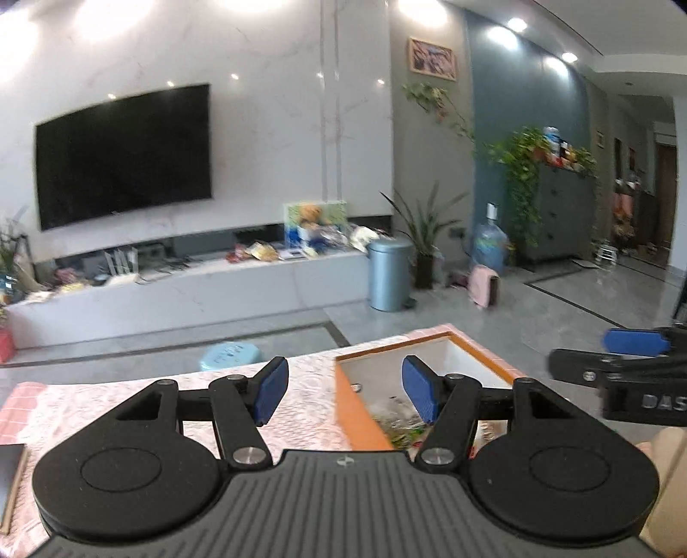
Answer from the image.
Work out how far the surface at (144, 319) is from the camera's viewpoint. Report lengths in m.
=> About 1.534 metres.
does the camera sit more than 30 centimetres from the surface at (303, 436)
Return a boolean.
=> true
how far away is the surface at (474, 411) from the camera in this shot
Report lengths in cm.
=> Close to 7.8 centimetres.
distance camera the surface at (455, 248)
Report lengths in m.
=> About 2.458 metres from the camera.
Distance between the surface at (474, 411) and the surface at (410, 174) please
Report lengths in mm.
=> Just about 2265 millimetres.
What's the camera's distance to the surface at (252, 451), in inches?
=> It's roughly 2.4 inches from the lens.
